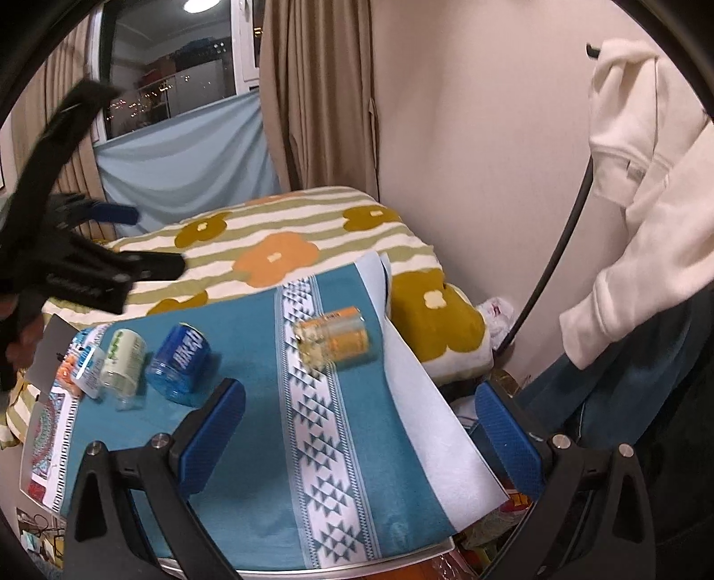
1. The point at 202,326 or the point at 489,188, which one's closer?
It looks like the point at 202,326 is nearer.
2. Can you tell if the point at 160,153 is closer to the camera than the point at 477,346? (yes/no)
No.
3. Distance from the point at 273,122 to the point at 343,74? Roughly is fine.
0.44 m or so.
